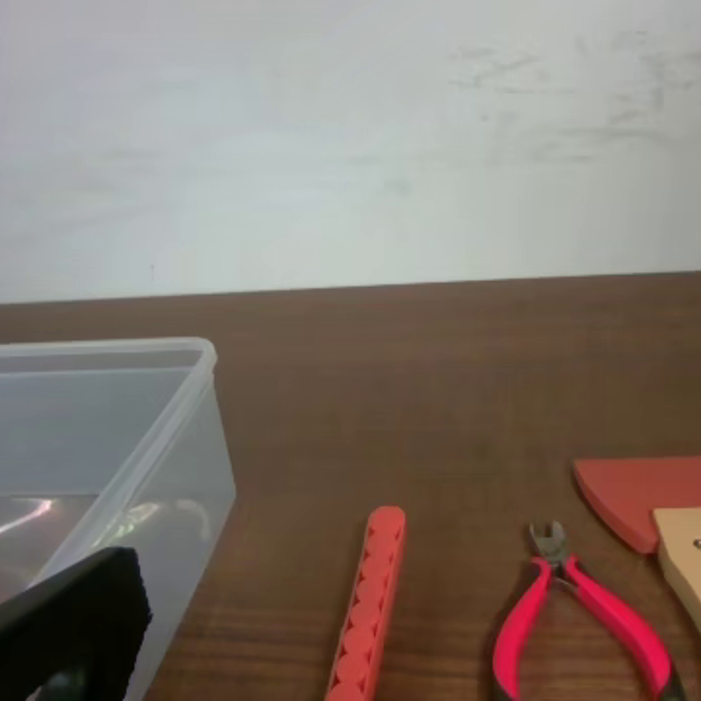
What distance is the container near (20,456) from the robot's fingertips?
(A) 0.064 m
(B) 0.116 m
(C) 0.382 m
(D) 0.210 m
(C)
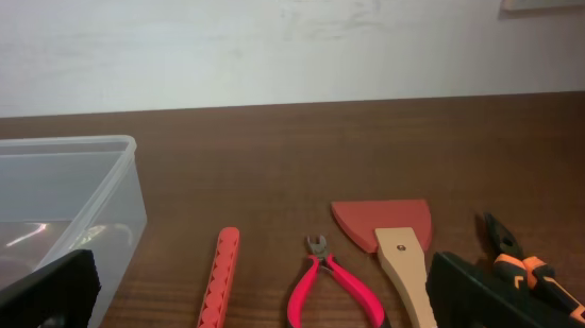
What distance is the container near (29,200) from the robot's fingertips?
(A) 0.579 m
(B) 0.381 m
(B)
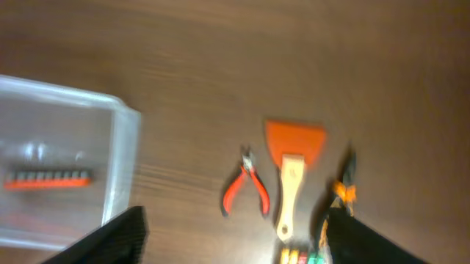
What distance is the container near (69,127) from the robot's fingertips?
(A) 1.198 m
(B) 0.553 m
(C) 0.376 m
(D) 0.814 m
(C)
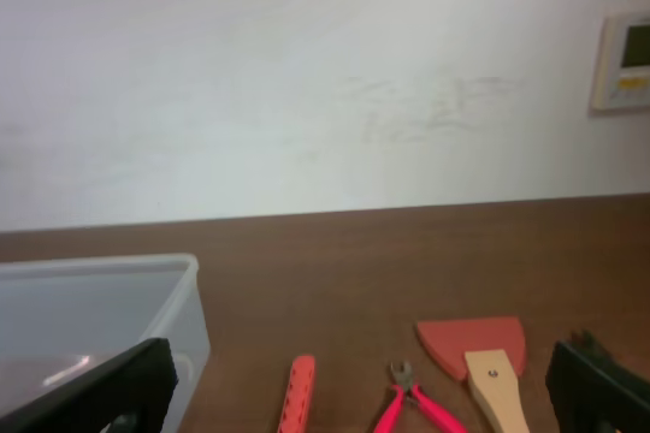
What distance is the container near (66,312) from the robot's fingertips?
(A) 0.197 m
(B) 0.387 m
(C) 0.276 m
(B)
